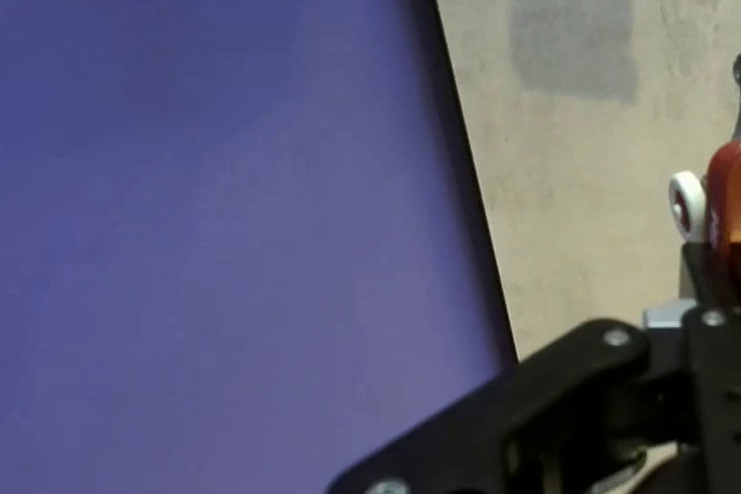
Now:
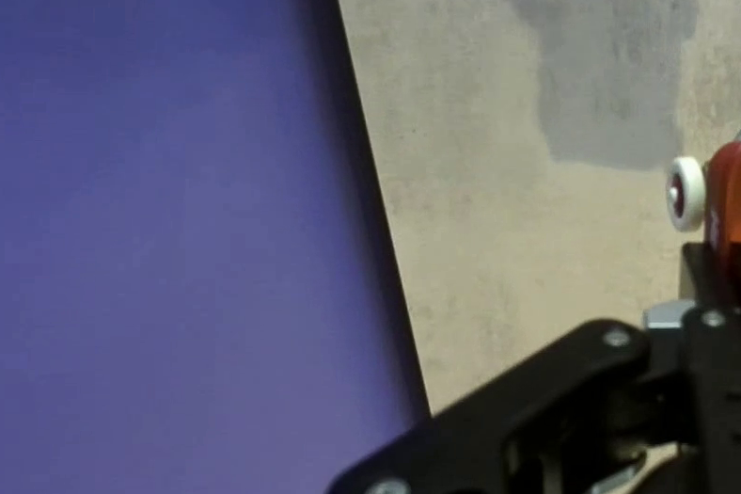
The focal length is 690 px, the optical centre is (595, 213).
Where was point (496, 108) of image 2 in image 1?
[573, 119]
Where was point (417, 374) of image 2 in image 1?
[511, 343]
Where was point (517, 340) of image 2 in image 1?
[595, 312]
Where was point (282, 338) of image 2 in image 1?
[400, 317]
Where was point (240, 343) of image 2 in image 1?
[366, 322]
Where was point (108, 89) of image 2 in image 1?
[268, 118]
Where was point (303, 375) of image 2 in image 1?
[417, 349]
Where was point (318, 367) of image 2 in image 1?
[429, 341]
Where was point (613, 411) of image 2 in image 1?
on the gripper
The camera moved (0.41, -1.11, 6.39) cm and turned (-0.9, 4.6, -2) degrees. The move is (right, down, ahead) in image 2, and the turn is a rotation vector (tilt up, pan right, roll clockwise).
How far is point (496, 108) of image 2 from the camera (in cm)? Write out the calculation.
Match in image 1: (573, 119)
Lens distortion: small
Without the rotation = (573, 119) rotated by (0.9, -4.6, 2) degrees = (521, 106)
Parallax in x = 521 - 496 = 25 px
Pixels from centre = 521 - 595 = -74 px
Depth = (focal length * move right - pixels from centre * move ahead) / parallax = (690 * 0.41 - (-74) * 6.39) / 25 = (282.9 - (-472.86)) / 25 = 755.76 / 25 = 30.2 cm
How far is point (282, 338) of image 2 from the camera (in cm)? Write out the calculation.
Match in image 1: (400, 317)
Lens distortion: small
Without the rotation = (400, 317) rotated by (0.9, -4.6, 2) degrees = (336, 301)
Parallax in x = 336 - 282 = 54 px
Pixels from centre = 336 - 595 = -259 px
Depth = (focal length * move right - pixels from centre * move ahead) / parallax = (690 * 0.41 - (-259) * 6.39) / 54 = (282.9 - (-1655.01)) / 54 = 1937.91 / 54 = 35.9 cm
